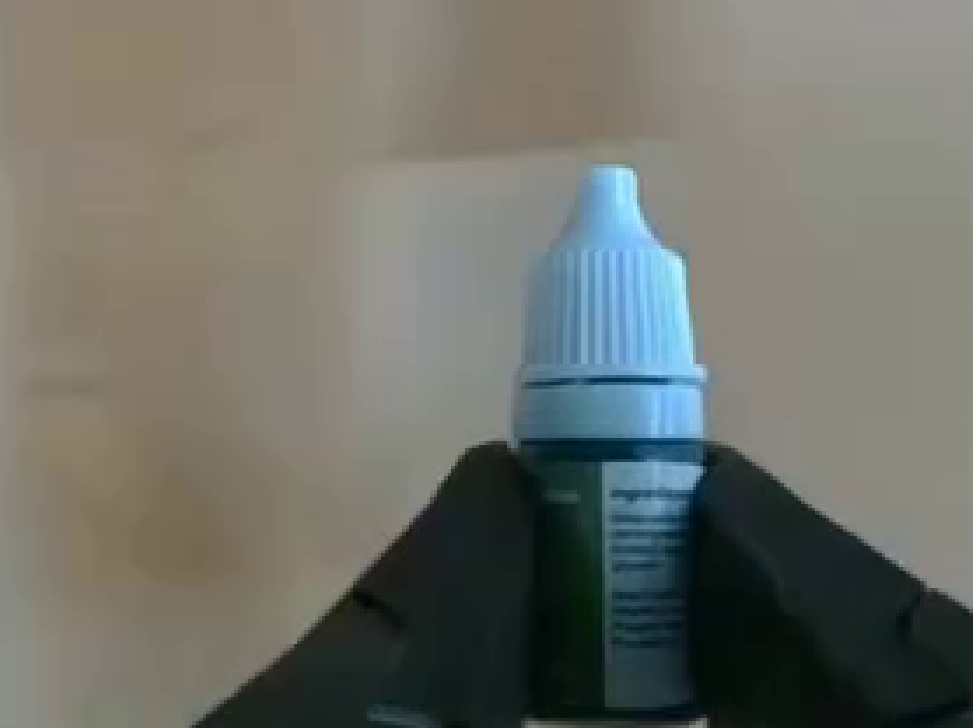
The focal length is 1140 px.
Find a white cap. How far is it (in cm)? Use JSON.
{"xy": [610, 306], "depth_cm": 10.0}
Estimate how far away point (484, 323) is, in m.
0.15
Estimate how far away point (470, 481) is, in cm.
9.8
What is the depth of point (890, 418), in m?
0.15
